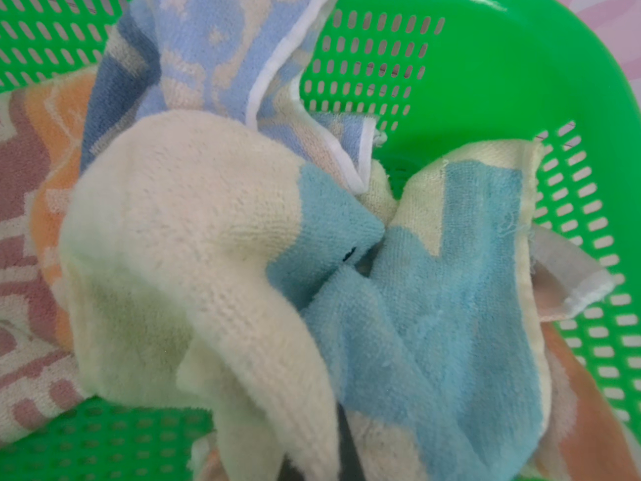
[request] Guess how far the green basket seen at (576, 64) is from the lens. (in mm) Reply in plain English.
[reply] The distance between the lens and the green basket seen at (576, 64) is 146 mm.
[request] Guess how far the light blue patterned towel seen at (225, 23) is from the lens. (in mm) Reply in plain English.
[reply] The distance between the lens and the light blue patterned towel seen at (225, 23) is 113 mm.
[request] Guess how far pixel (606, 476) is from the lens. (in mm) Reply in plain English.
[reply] The distance between the lens and pixel (606, 476) is 106 mm.
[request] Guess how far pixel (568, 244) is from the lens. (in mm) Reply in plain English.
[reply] The distance between the lens and pixel (568, 244) is 147 mm.
